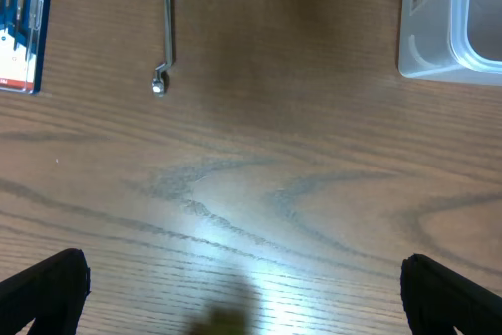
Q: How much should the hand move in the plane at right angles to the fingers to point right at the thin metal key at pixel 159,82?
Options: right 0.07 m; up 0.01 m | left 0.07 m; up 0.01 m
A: left 0.07 m; up 0.01 m
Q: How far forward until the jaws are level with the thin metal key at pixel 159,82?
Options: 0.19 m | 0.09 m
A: 0.19 m
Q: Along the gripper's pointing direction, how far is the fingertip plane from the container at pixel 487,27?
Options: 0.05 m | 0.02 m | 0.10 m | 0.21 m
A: 0.21 m
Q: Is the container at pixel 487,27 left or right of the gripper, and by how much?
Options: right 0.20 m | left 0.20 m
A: right 0.20 m
